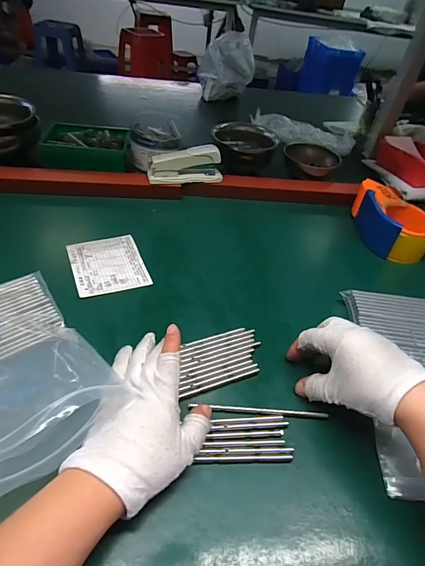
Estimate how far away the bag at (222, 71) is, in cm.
96.3
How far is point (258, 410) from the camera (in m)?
0.348
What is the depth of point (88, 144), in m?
0.617
